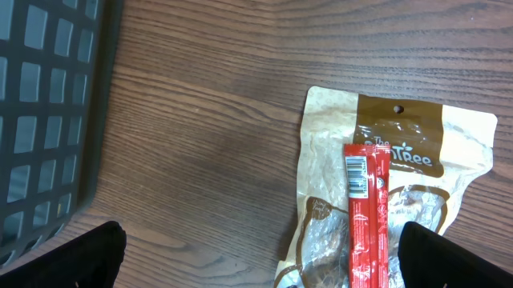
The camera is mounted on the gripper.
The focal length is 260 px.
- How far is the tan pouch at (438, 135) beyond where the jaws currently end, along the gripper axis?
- Close to 0.122 m.
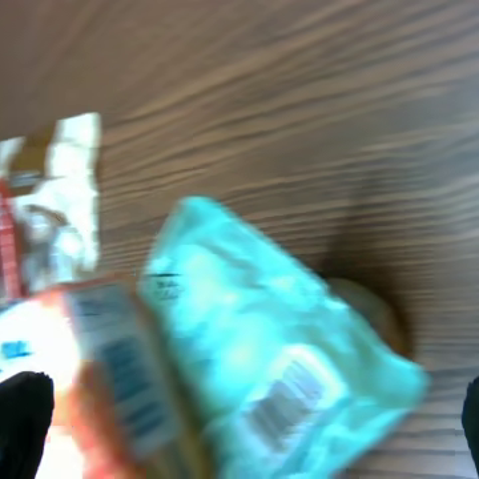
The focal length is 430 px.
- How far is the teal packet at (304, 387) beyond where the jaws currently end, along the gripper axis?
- Close to 0.007 m.
